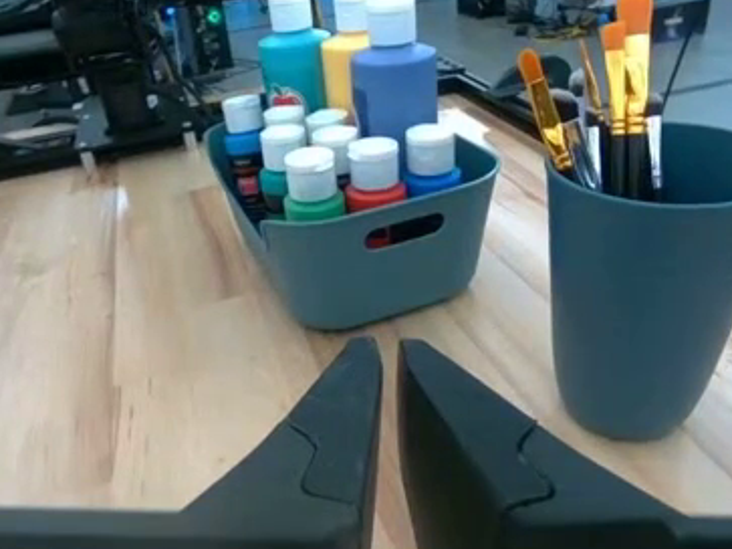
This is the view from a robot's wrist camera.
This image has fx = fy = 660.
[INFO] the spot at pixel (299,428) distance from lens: 74 mm
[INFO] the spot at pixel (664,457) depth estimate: 286 mm
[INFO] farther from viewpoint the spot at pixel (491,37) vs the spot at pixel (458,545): the spot at pixel (491,37)
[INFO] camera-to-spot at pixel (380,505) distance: 274 mm
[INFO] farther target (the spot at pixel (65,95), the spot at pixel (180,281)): the spot at pixel (65,95)
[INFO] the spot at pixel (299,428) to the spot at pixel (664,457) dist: 260 mm
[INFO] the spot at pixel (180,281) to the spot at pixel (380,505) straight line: 241 mm
